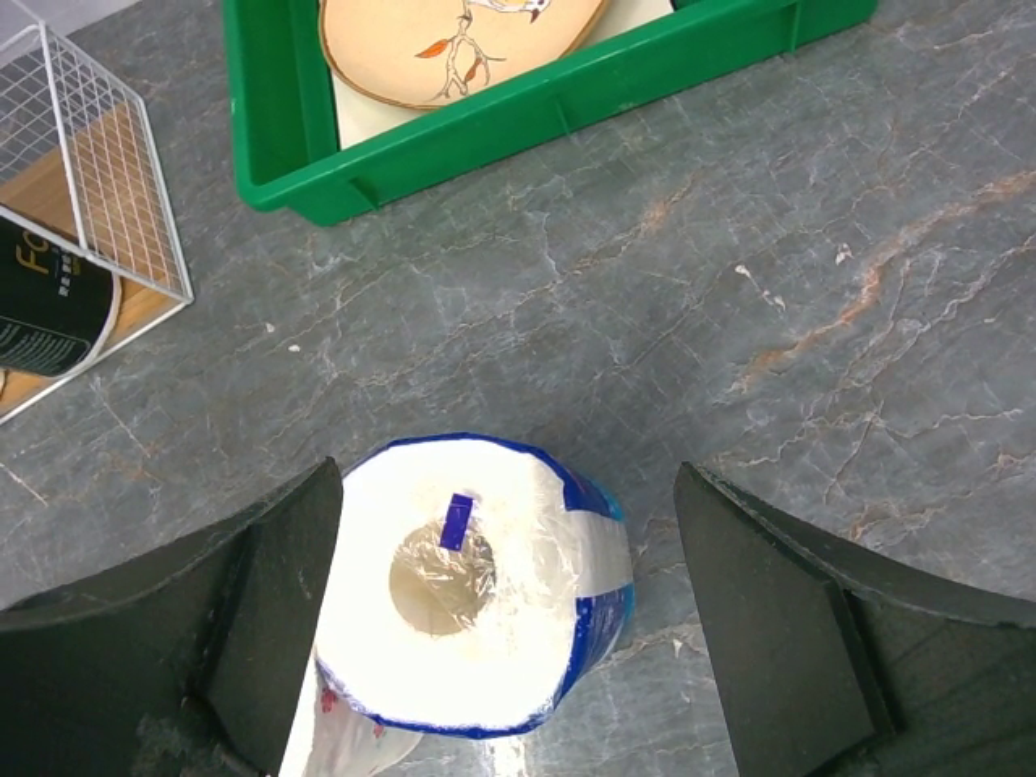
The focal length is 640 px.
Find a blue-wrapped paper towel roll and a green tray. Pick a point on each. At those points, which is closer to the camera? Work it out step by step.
Blue-wrapped paper towel roll: pixel (479, 583), depth ≈ 21.3 cm
Green tray: pixel (462, 133), depth ≈ 34.2 cm
Comparison: 21.3 < 34.2
Closer to the camera: blue-wrapped paper towel roll
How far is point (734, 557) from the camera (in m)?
0.110
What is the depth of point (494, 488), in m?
0.219
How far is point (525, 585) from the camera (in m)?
0.209
